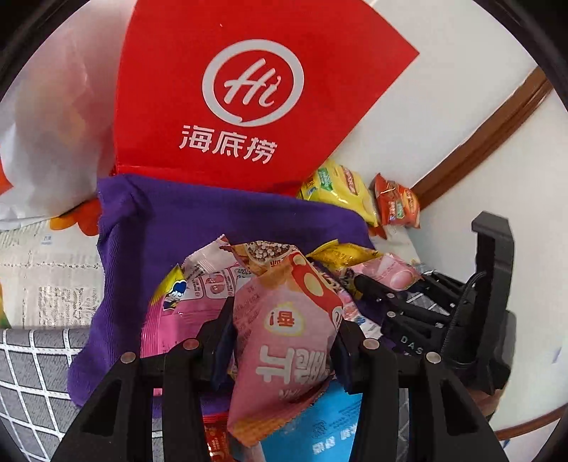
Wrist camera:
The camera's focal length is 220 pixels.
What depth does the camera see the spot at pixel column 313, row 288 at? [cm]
Maybe 9.1 cm.

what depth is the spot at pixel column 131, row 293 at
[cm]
The camera is 14.9 cm from the spot at pixel column 131, row 293.

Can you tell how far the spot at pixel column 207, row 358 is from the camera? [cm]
That's 6.9 cm.

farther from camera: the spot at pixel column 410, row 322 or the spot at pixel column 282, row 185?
the spot at pixel column 282, row 185

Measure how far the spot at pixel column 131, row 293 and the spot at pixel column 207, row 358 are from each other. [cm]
Looks like 12.6 cm.

